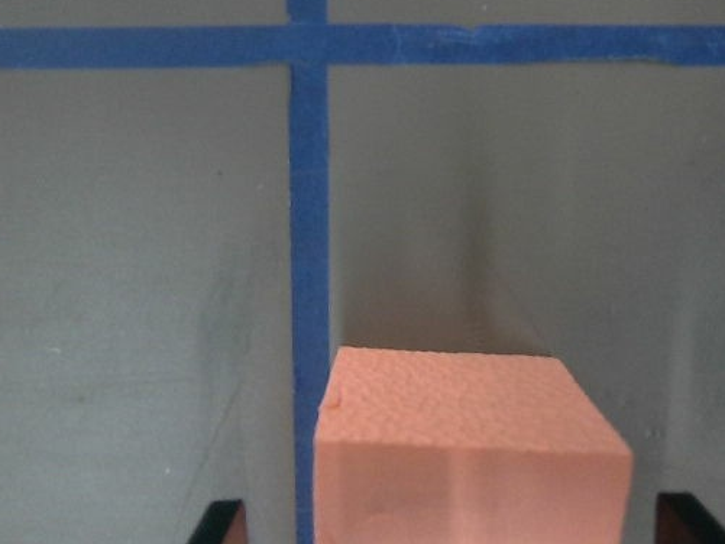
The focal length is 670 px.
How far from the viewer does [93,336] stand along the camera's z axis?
182 millimetres

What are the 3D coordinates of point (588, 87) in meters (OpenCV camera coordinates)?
(0.057, -0.046, 0.166)

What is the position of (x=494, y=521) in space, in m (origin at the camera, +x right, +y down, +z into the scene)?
(0.025, 0.047, 0.125)

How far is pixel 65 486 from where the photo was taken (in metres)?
0.190

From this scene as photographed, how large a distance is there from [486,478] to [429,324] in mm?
59

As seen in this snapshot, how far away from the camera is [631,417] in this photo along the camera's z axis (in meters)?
0.179

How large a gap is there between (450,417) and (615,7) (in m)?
0.108

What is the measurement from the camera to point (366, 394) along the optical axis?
147mm

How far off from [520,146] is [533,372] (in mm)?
57

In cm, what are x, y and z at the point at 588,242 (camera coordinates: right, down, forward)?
(5.9, -0.8, 17.2)

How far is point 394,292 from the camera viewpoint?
0.177 m

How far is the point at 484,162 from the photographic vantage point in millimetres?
170

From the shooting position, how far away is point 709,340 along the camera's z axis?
0.175 meters

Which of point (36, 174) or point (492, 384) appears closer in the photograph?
point (492, 384)

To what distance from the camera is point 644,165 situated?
0.552ft

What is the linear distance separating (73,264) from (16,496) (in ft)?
0.225

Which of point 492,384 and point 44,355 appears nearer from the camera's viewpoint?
point 492,384

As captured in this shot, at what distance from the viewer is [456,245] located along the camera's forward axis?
17.4 cm

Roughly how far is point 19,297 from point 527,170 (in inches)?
5.39
